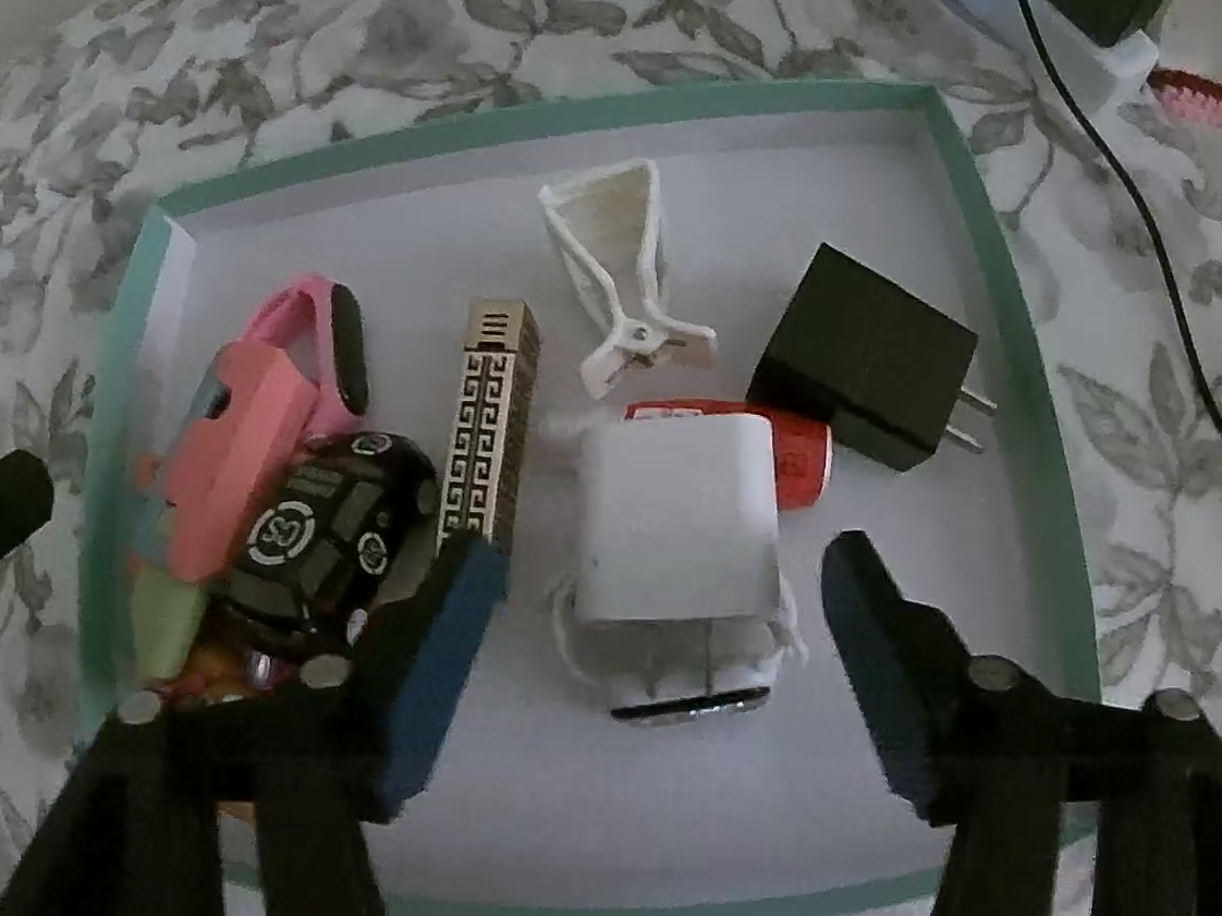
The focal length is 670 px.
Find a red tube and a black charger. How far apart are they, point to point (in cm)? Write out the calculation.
Red tube: at (793, 448), depth ≈ 16.3 cm
Black charger: at (869, 355), depth ≈ 16.3 cm
Difference in the image plane ≈ 3.0 cm
Depth difference = 16.3 - 16.3 = 0.0 cm
Total distance = √(difference in the image plane² + depth difference²) = √(3.0² + 0.0²) = 3.0 cm
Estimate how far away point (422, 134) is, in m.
0.204
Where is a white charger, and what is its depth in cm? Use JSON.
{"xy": [679, 524], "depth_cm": 13.3}
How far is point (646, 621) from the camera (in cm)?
12.7
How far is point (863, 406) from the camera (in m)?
0.159
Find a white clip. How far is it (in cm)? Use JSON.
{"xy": [624, 273], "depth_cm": 15.5}
